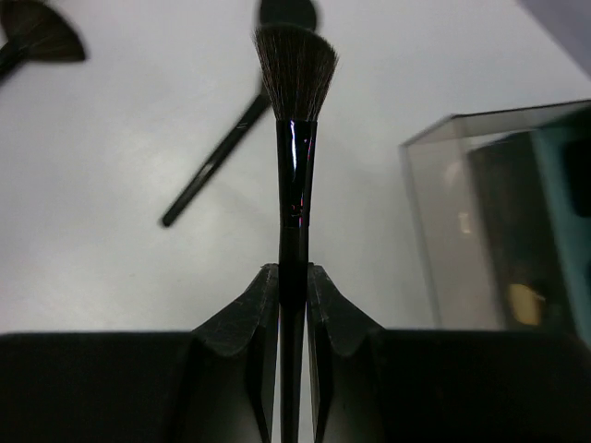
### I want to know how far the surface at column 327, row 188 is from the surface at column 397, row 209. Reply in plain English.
0.080 m or so.

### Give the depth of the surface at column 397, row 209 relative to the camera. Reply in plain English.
Its depth is about 0.384 m.

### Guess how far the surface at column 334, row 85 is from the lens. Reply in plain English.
Somewhere near 0.380 m.

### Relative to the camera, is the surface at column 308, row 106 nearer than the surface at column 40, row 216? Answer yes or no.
Yes.

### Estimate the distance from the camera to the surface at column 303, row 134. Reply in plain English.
Around 0.121 m.

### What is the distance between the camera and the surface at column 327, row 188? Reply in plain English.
0.367 m or so.

